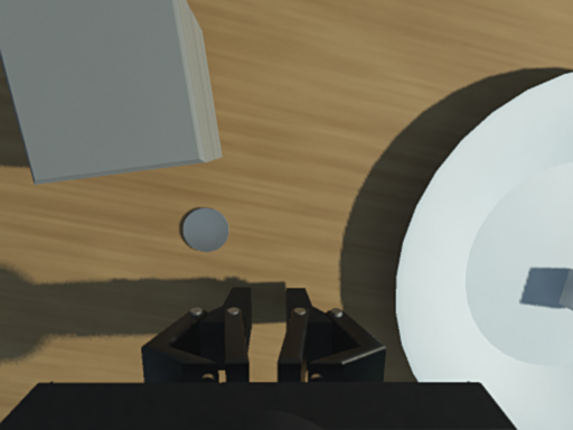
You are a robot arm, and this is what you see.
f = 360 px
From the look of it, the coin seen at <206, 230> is 17 centimetres from the camera.
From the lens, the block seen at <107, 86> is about 11 centimetres away.
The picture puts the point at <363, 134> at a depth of 17 centimetres.
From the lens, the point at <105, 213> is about 17 centimetres away.
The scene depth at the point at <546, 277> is 19 centimetres.
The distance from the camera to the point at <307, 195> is 18 centimetres.
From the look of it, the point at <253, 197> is 17 centimetres from the camera.
